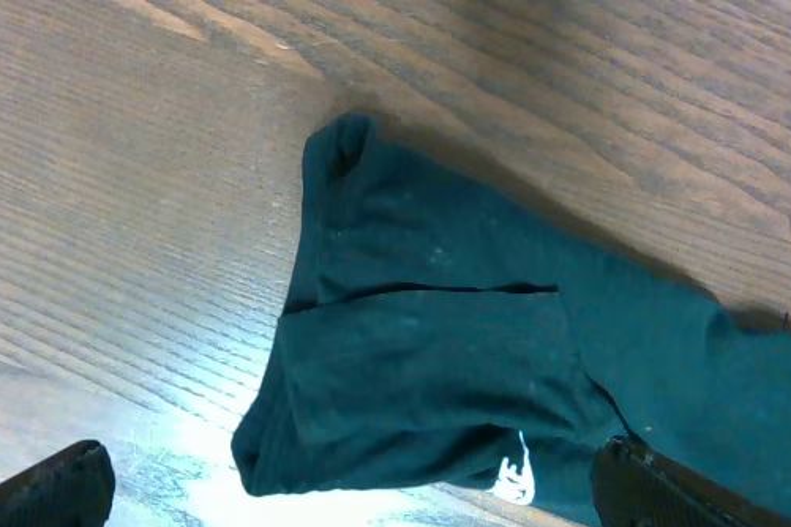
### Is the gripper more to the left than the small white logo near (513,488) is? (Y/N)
Y

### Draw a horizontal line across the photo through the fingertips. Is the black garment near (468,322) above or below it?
above

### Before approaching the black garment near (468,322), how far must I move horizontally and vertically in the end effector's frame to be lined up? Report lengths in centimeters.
5.5 centimeters right / 5.4 centimeters down

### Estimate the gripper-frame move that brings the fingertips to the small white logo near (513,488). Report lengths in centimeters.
8.0 centimeters right / 13.3 centimeters down / 11.5 centimeters forward

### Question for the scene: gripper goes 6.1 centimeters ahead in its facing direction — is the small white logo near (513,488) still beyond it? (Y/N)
Y

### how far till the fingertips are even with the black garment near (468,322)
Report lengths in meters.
0.145 meters

